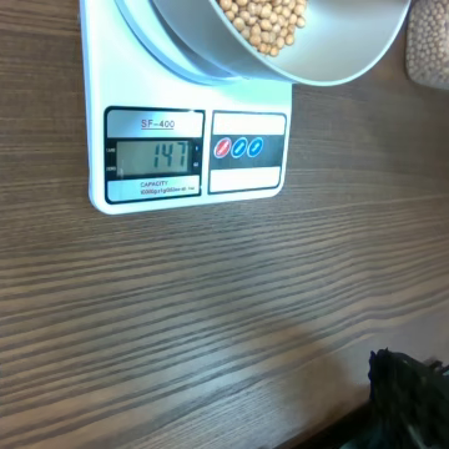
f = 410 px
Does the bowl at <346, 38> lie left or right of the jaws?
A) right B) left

A) right

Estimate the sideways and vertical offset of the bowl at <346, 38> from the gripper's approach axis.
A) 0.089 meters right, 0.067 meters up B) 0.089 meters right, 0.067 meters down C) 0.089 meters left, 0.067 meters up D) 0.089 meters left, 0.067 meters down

A) 0.089 meters right, 0.067 meters up

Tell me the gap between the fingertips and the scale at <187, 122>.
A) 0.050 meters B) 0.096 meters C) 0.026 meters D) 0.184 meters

D) 0.184 meters

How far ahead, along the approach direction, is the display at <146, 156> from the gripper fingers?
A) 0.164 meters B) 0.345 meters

A) 0.164 meters

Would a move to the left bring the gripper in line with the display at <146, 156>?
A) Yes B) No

A) Yes

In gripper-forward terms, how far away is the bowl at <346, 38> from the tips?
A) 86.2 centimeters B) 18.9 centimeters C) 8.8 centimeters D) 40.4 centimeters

B) 18.9 centimeters

